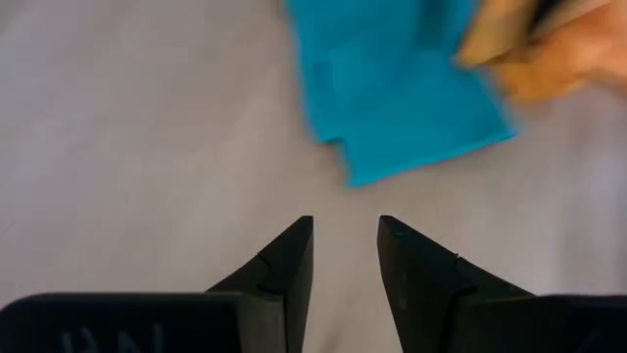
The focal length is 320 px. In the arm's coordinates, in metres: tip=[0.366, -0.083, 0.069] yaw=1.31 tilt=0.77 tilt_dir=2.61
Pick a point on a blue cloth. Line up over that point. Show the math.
Blue cloth: at (408, 111)
Where the gripper would land: (301, 262)
Gap right in the image ~ 0.072 m
Gap up in the image ~ 0.105 m
Image right, in the arm's axes = (cos(yaw), sin(yaw)) = (cos(1.31), sin(1.31)) = (0.258, 0.966)
Image up, in the arm's axes = (-sin(yaw), cos(yaw)) = (-0.966, 0.258)
Move = gap right * image right + gap up * image up = 0.072 * (0.258, 0.966) + 0.105 * (-0.966, 0.258) = (-0.083, 0.097) m
Target = tip + move = (0.366, -0.083) + (-0.083, 0.097) = (0.283, 0.014) m
Distance to move = sqrt((-0.083)**2 + 0.097**2) = 0.128 m
Lined up already (within 0.02 m)? 0.128 >= 0.02, so no
